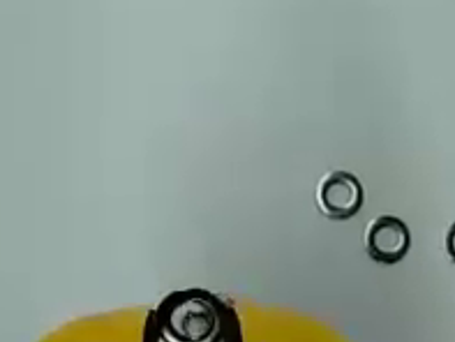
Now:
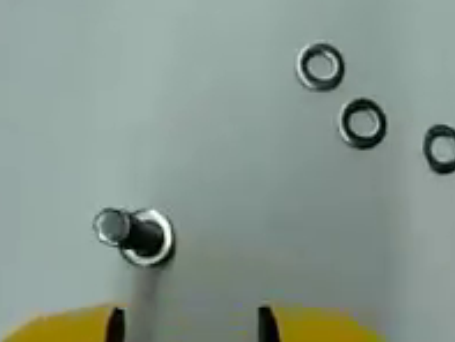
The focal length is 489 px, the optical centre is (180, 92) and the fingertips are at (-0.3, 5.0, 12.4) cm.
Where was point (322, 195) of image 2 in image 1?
[359, 311]
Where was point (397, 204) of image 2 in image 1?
[429, 305]
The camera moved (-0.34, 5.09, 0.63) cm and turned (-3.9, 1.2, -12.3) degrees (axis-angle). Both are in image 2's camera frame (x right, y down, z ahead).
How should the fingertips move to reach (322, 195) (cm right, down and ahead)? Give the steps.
In image 1: (359, 311)
Lens distortion: too large to triangulate
Estimated depth ≈ 16.9 cm
Right of the camera ≈ 5.1 cm
Down from the camera ≈ 3.7 cm
Offset = (right, down, depth) - fingertips = (5.1, 3.7, 16.9) - (-0.3, 5.0, 12.4) = (5.4, -1.3, 4.5) cm
Between the fingers? no
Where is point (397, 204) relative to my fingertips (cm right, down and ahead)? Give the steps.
In image 1: (429, 305)
Lens distortion: too large to triangulate
Estimated depth ≈ 16.5 cm
Right of the camera ≈ 8.0 cm
Down from the camera ≈ 4.2 cm
Offset = (right, down, depth) - fingertips = (8.0, 4.2, 16.5) - (-0.3, 5.0, 12.4) = (8.3, -0.8, 4.1) cm
Between the fingers? no
